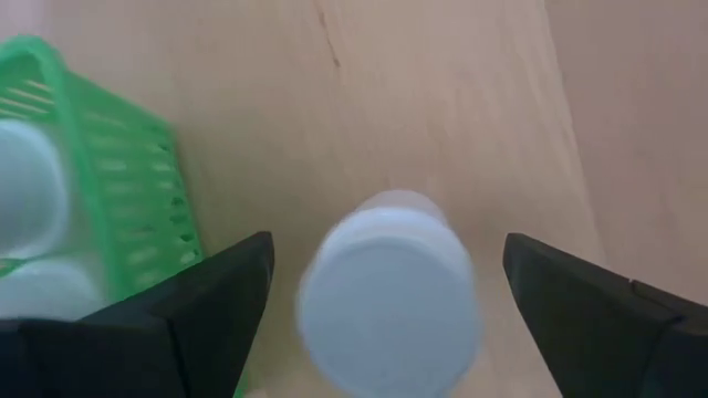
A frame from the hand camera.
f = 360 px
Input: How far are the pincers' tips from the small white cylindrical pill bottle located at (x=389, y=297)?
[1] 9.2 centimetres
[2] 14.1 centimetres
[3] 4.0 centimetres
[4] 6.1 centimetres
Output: 3
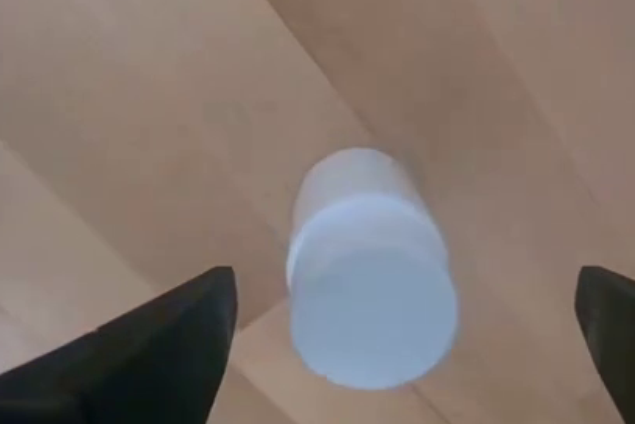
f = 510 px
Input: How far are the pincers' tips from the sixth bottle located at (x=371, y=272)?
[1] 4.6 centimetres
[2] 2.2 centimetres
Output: 2
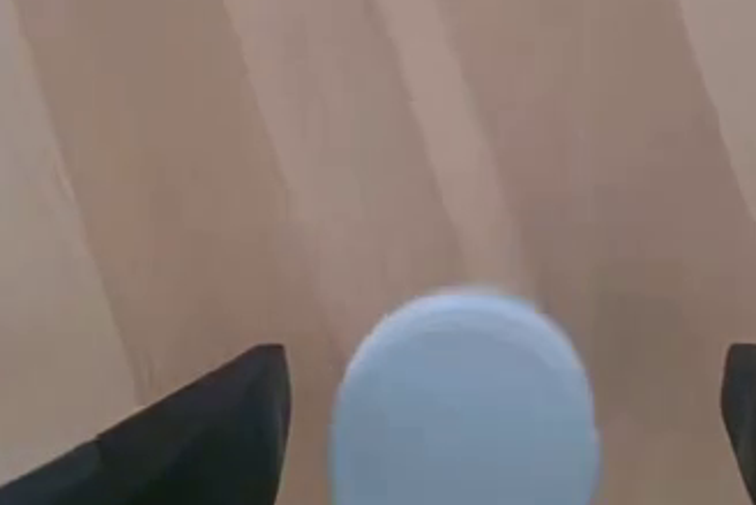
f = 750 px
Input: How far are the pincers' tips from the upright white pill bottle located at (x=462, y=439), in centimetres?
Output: 1.7 centimetres
